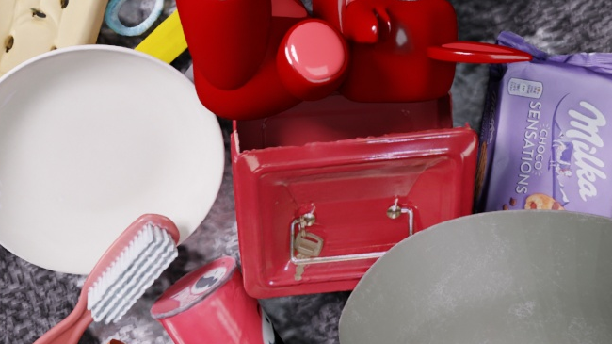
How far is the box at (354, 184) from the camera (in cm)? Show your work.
Edge pixels: (232, 187), (474, 187)
True size ≈ 16.9 cm
Apparent size = 474 − 232 = 242 px
Focal length ≈ 860 px
Depth = focal length × true size / apparent size = 860 × 16.9 / 242 = 60.1 cm
